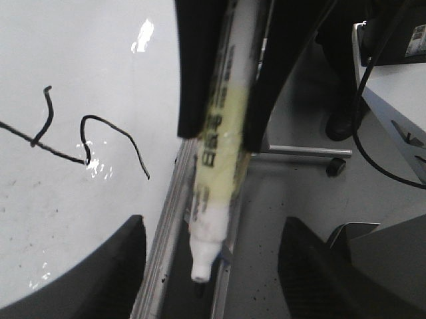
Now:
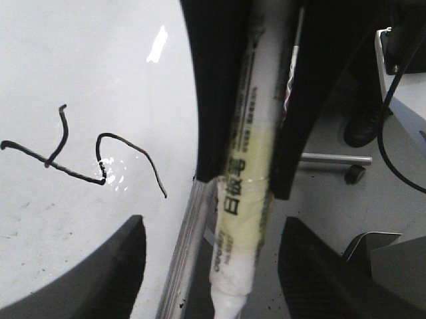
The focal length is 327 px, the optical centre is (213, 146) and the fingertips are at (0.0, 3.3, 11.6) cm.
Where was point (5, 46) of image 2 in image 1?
out of view
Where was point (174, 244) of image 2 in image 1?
[157, 223]
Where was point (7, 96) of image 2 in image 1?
out of view
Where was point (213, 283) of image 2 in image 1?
[192, 232]
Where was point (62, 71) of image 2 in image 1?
[48, 54]
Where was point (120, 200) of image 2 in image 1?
[104, 180]
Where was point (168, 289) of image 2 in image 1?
[151, 265]
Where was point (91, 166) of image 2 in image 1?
[76, 147]
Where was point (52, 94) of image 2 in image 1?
[37, 76]
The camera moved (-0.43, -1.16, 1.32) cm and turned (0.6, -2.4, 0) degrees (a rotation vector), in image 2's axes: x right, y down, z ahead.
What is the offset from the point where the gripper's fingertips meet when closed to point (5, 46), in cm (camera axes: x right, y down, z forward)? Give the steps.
Match in image 1: out of view, so can't triangulate
Depth: about 24.2 cm
Right of the camera: about -15.2 cm
Down from the camera: about -7.3 cm
From the fingertips = (right, down, depth) - fingertips = (-15.2, -7.3, 24.2) - (0.0, 3.3, 11.6) = (-15.2, -10.6, 12.6) cm
Would closing now pinch that exact spot? no
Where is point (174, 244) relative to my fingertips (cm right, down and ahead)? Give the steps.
Match in image 1: (157, 223)
Lens distortion: small
With the camera's turn undone = (157, 223) rotated by (-0.6, 2.4, 0) degrees = (171, 226)
Shift in y = 226 - 244 = -18 px
Pixels from centre = 226 - 146 = 80 px
Depth = (focal length * move down - pixels from centre * move ahead) / shift = (327 * (-1.16) - 80 * 1.32) / (-18) = (-379.32 - 105.6) / (-18) = -484.92 / (-18) = 26.9 cm
Right of the camera = (x - centre x) * depth / focal length = (174 - 213) * 26.9 / 327 = -3.2 cm
Down from the camera = (y - centre y) * depth / focal length = (244 - 146) * 26.9 / 327 = 8.1 cm
From the fingertips = (right, down, depth) - fingertips = (-3.2, 8.1, 26.9) - (0.0, 3.3, 11.6) = (-3.2, 4.8, 15.3) cm
Would closing now pinch that exact spot? no
